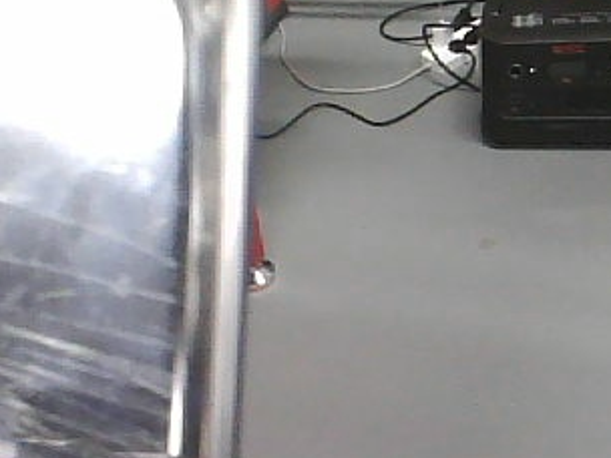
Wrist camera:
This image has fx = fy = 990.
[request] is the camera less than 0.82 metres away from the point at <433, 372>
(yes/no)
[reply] No
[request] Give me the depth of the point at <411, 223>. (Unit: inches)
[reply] About 74.5 inches
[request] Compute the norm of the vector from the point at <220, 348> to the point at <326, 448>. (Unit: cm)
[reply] About 154.0 centimetres
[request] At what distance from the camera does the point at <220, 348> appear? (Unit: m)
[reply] About 0.120 metres
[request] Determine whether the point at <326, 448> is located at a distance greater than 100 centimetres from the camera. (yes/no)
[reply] Yes
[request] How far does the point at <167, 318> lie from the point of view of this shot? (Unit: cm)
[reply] About 17.4 centimetres
